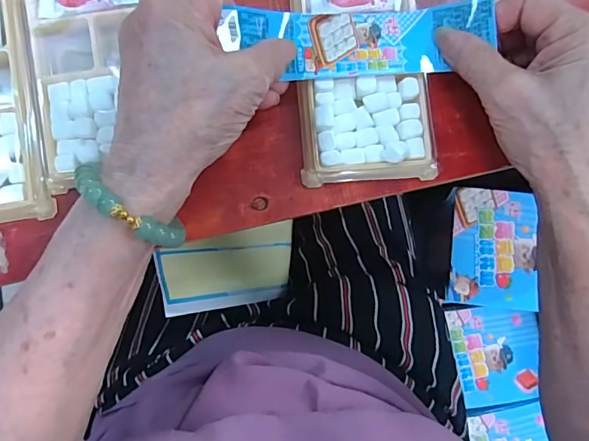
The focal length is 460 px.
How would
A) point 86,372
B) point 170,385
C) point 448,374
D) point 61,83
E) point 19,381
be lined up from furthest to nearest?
point 448,374 > point 170,385 > point 61,83 > point 86,372 > point 19,381

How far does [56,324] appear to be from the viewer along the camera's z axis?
0.631 feet

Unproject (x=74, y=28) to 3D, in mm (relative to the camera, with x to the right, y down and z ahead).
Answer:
(-128, -112, 263)

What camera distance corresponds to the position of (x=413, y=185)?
282mm

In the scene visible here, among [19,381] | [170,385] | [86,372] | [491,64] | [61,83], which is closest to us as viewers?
[19,381]

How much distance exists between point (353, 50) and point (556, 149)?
121mm

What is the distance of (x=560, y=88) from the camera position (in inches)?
8.54

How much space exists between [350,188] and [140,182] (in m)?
0.131

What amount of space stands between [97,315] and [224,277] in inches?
7.88

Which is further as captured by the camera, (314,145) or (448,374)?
(448,374)

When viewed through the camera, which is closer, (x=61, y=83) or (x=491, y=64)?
(x=491, y=64)

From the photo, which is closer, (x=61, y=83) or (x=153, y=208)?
(x=153, y=208)

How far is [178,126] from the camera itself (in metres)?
0.190

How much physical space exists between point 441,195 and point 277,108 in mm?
366

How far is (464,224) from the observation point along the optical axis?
57.6 cm

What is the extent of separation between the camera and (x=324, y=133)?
263 mm

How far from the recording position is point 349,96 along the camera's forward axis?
0.270 m

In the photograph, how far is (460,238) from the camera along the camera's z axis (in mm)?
576

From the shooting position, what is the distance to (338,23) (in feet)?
0.869

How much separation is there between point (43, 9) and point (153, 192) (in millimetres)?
159

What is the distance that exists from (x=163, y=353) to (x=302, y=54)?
27.1 centimetres

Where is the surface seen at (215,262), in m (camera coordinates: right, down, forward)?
(-0.069, 0.036, 0.401)

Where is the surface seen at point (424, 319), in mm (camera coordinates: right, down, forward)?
(115, 87, 410)
